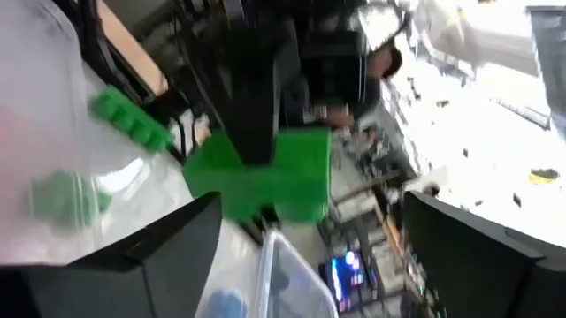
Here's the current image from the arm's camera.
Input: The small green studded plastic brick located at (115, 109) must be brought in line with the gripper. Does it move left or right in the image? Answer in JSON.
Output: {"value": "right"}
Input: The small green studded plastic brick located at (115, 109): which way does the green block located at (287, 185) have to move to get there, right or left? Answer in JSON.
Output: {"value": "left"}
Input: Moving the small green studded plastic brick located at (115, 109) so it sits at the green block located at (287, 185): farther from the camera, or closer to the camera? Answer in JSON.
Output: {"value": "closer"}
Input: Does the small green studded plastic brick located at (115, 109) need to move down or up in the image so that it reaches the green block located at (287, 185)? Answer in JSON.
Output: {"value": "down"}
